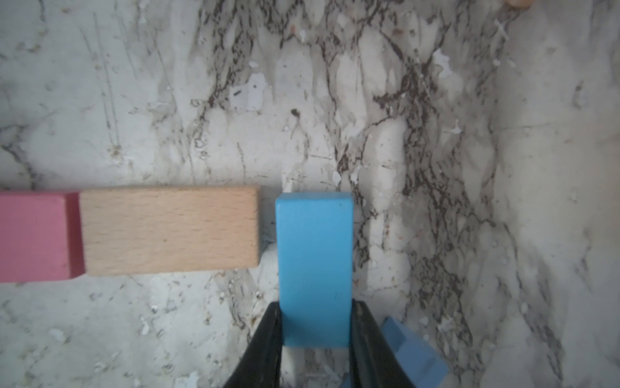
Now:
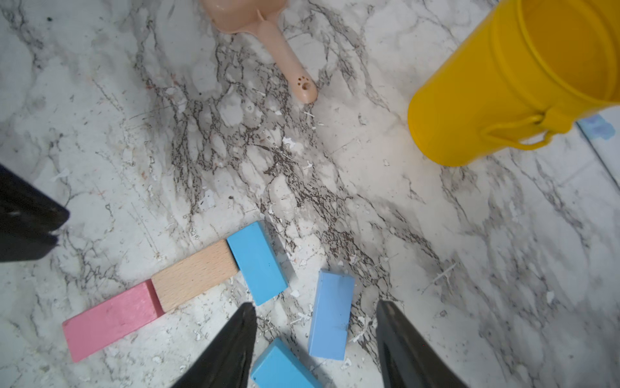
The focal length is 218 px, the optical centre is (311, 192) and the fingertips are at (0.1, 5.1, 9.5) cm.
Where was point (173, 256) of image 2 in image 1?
[147, 168]
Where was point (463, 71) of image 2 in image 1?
out of view
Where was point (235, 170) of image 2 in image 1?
[325, 62]
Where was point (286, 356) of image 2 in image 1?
out of view
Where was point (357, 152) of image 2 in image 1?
[541, 152]
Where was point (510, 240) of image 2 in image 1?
out of view
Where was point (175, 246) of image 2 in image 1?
[157, 152]
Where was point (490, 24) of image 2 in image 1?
out of view
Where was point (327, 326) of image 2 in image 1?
out of view
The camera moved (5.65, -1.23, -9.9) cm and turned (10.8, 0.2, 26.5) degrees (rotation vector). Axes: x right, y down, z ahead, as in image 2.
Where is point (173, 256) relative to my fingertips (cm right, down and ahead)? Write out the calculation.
Same point in image 1: (147, 168)
Lens distortion: small, but non-square pixels can throw off triangulation
Depth by eye ≈ 18.6 cm
Right of the camera ≈ -11.8 cm
Down from the camera ≈ 5.1 cm
Offset = (right, down, depth) − fingertips = (-11.8, 5.1, 18.6) − (0.1, 5.1, 9.5) = (-11.9, 0.0, 9.1) cm
If I closed now, would that point be between the fingertips? no
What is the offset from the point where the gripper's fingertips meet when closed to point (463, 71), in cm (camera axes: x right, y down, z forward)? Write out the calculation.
Same point in image 1: out of view, so can't triangulate
Depth by eye ≈ 15.8 cm
Right of the camera ≈ 11.1 cm
Down from the camera ≈ -8.2 cm
Offset = (right, down, depth) − fingertips = (11.1, -8.2, 15.8) − (0.1, 5.1, 9.5) = (11.0, -13.3, 6.3) cm
If I closed now, would that point be between the fingertips? no
